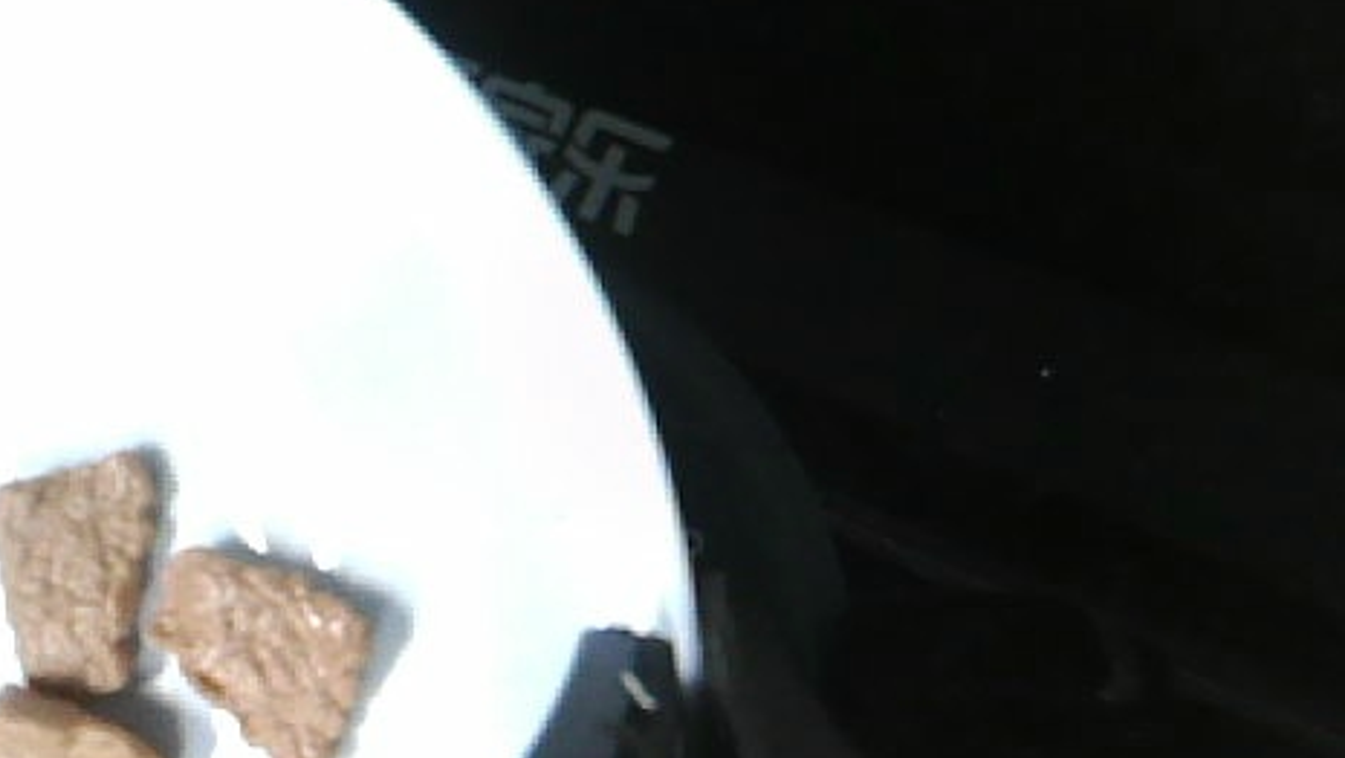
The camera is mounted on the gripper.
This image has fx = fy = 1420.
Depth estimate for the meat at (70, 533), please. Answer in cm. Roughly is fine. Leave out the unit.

16

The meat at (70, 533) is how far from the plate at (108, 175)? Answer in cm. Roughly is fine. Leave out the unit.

4

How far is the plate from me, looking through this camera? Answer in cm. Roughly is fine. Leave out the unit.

15

